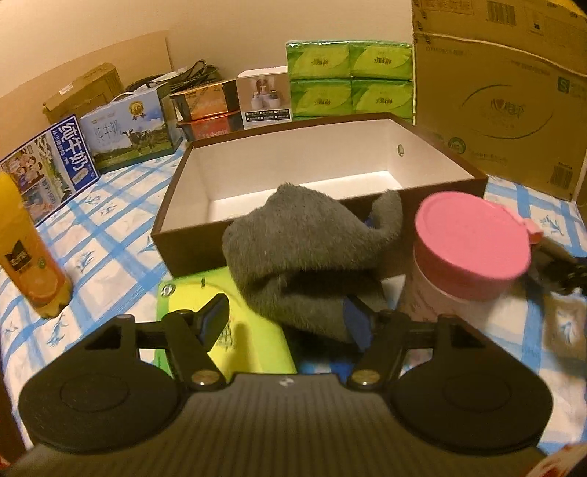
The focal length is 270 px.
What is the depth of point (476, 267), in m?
0.129
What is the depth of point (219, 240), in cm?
22.3
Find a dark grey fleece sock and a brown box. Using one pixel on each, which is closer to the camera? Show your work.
Dark grey fleece sock: at (300, 252), depth ≈ 16.9 cm
Brown box: at (349, 158), depth ≈ 45.6 cm
Comparison: 16.9 < 45.6
Answer: dark grey fleece sock
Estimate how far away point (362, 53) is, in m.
0.450
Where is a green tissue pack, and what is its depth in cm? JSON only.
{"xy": [312, 97], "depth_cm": 52.7}
